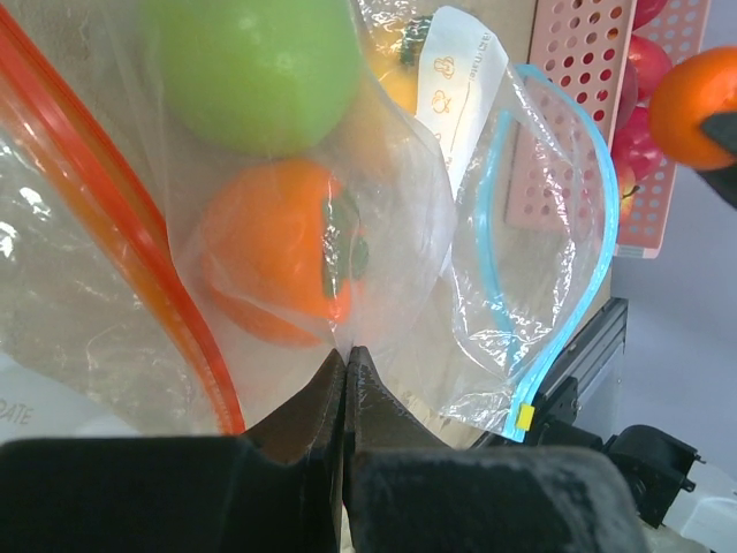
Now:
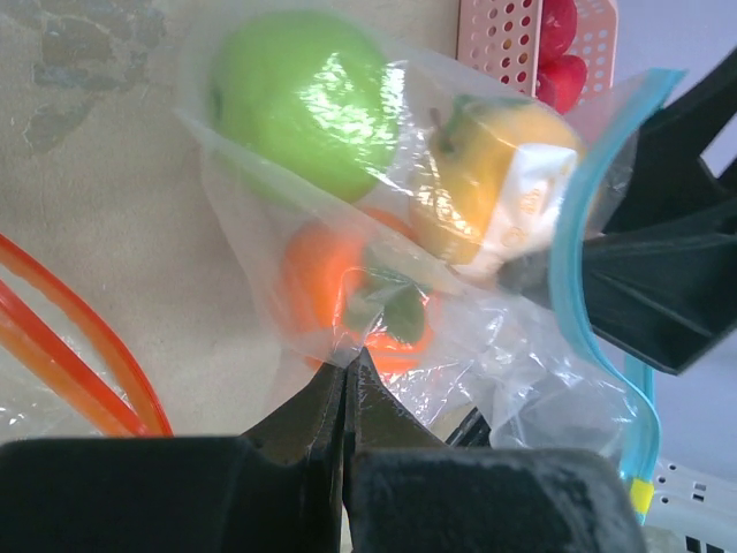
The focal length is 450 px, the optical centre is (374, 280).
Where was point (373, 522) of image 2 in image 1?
on the gripper
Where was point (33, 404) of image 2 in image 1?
[71, 341]
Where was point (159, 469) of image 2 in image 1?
on the gripper
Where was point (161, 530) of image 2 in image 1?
on the gripper
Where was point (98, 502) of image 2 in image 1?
on the gripper
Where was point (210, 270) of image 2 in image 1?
hidden
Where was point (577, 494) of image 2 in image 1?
on the gripper
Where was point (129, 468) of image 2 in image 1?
on the gripper
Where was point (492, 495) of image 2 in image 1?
on the gripper
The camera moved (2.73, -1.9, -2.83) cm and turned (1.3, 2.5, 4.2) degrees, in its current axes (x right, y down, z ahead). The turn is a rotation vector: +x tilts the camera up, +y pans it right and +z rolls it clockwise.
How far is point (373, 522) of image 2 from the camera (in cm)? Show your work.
Same point in image 1: it moves with the camera, so can't triangulate
Depth ≈ 3.0 cm
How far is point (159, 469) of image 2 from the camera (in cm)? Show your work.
Same point in image 1: it moves with the camera, so can't triangulate
Depth ≈ 3.1 cm
